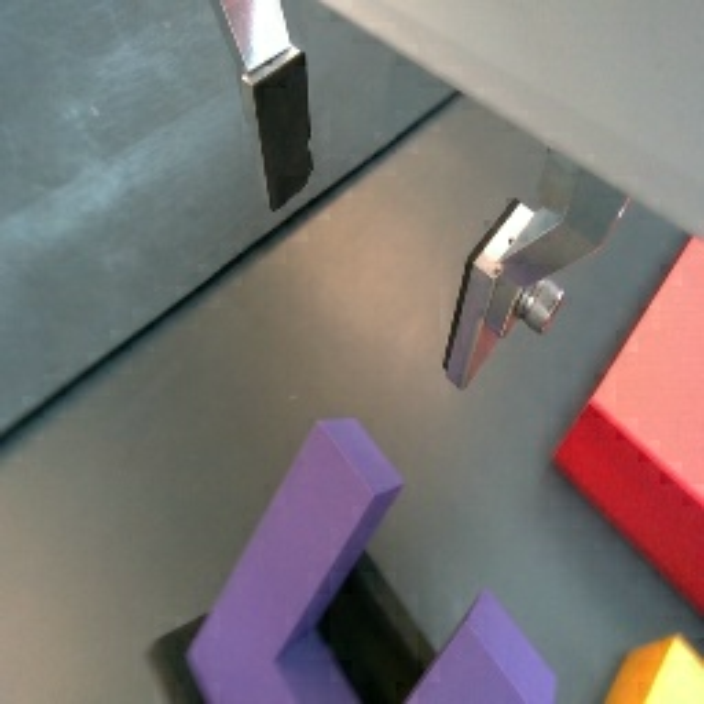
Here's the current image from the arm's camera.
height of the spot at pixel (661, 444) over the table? 54 millimetres
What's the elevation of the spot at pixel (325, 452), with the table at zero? 92 millimetres
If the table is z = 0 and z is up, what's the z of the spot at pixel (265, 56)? 172 millimetres
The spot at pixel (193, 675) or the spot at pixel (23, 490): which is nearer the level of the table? the spot at pixel (23, 490)
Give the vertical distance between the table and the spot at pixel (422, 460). 0 millimetres
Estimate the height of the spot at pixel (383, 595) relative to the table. 49 millimetres
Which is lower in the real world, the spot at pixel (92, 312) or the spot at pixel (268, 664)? the spot at pixel (92, 312)
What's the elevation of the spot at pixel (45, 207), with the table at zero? 60 millimetres
